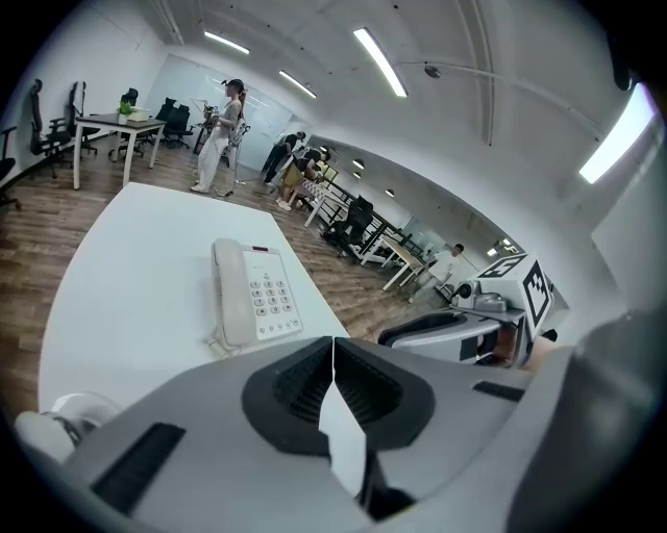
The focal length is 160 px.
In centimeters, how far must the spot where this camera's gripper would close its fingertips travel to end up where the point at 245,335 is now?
19.2

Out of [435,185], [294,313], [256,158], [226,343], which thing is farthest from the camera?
[256,158]

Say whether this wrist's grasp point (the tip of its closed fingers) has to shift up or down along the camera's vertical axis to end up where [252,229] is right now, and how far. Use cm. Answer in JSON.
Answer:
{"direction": "up", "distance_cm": 17.9}

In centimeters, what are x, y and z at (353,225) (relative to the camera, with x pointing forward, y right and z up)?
(251.0, 34.8, 63.7)

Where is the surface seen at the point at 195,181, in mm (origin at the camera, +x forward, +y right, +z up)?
(1876, -2191, 1328)

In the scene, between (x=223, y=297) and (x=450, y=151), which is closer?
(x=223, y=297)

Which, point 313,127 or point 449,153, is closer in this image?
point 449,153

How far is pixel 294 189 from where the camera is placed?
124.82 inches

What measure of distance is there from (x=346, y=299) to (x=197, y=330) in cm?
173.3

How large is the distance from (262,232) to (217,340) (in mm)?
424

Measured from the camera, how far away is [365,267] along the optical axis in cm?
312.2

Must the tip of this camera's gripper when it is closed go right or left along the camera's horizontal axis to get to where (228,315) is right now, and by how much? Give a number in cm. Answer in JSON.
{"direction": "left", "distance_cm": 16.5}

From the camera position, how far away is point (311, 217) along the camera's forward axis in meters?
2.904

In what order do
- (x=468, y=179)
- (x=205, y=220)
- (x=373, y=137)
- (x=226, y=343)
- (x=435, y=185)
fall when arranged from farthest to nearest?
(x=373, y=137), (x=435, y=185), (x=468, y=179), (x=205, y=220), (x=226, y=343)

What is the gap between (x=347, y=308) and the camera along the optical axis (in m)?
1.736

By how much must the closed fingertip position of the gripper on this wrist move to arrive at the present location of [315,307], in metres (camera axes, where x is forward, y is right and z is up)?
(0.310, -0.055, -0.065)

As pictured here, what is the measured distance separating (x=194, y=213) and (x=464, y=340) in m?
0.645

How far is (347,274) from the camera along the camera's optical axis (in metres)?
2.399

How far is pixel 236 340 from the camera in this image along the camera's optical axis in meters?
0.209

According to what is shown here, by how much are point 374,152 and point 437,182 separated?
152.9 centimetres

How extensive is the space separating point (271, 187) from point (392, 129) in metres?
3.161

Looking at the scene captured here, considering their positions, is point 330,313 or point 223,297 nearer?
point 223,297

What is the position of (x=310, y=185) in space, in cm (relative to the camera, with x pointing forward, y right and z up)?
(288.3, -43.7, 154.1)

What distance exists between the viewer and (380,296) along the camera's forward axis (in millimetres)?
2500

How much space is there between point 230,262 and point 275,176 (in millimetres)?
4394

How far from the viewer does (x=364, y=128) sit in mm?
2990

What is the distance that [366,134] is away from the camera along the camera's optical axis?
299.0 cm
